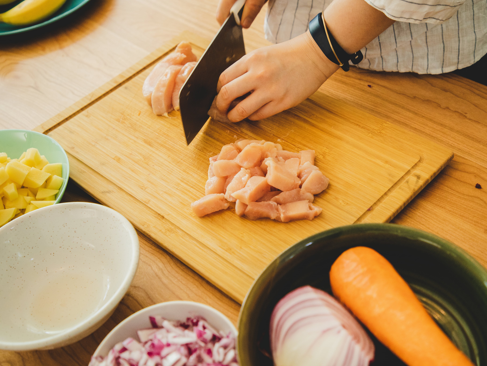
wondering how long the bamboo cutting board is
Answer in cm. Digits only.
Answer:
52.3
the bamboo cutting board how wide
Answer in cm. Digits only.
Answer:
34.2
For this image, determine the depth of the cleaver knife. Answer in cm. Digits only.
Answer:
76.1
